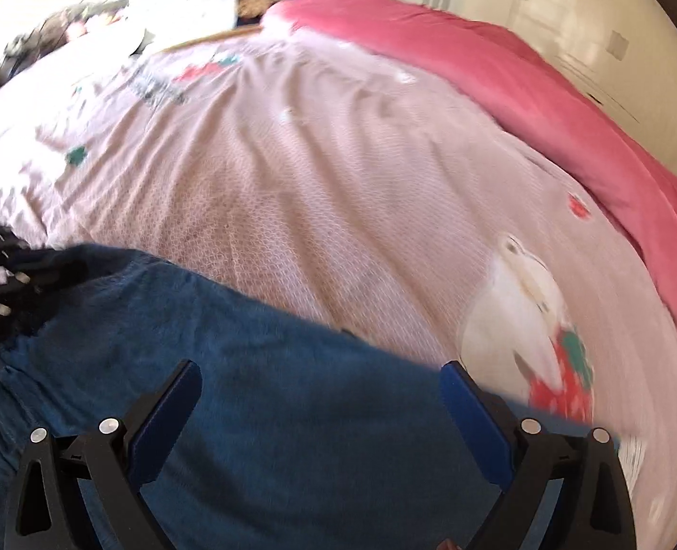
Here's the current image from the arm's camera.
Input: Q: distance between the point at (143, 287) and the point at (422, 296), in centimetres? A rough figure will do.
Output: Roughly 16 cm
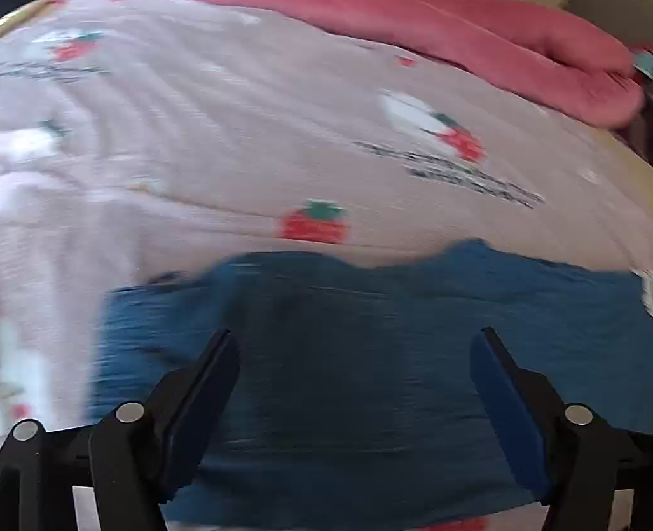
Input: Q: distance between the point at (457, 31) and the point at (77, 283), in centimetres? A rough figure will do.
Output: Roughly 76 cm
